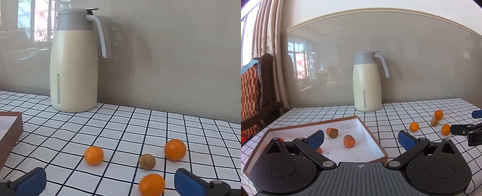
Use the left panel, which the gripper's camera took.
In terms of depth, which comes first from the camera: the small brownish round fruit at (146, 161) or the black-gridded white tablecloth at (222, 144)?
The small brownish round fruit
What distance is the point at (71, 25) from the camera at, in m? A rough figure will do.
~0.46 meters
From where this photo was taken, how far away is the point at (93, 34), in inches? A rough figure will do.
~20 inches
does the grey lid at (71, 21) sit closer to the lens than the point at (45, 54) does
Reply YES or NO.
YES
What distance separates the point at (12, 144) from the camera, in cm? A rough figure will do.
~33 centimeters
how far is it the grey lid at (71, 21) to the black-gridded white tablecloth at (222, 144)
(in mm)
~460 millimeters
